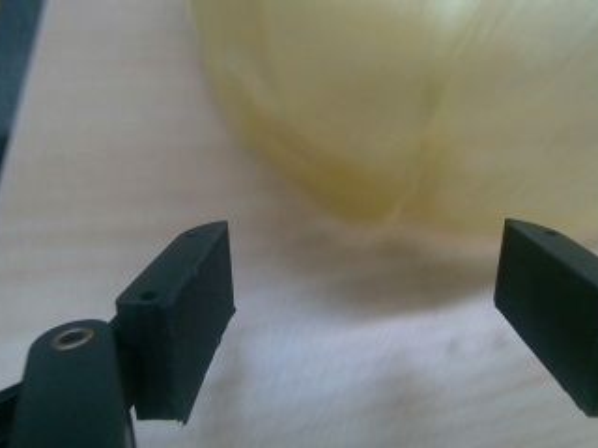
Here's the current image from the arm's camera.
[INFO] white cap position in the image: no white cap visible
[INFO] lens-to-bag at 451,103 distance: 21 cm
